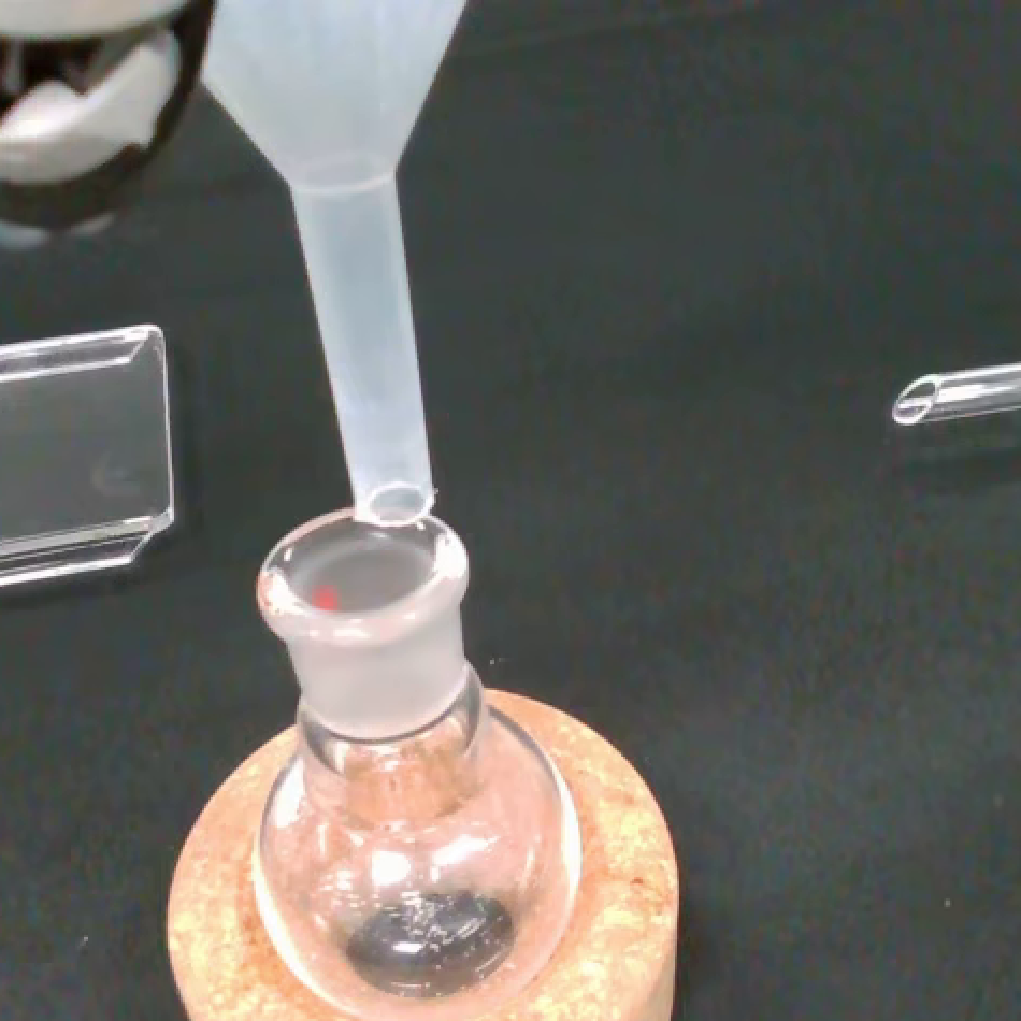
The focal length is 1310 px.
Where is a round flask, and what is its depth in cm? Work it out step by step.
Location: (420, 832)
Endpoints: (284, 767), (557, 773)
Apparent size = √((557 − 284)² + (773 − 767)²) = 273 px
Actual size ≈ 4.1 cm
Depth = focal length × actual size / apparent size = 1310 × 4.1 / 273 = 19.7 cm
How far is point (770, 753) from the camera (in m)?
0.257
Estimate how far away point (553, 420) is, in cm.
35.0
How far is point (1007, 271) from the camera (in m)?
0.398
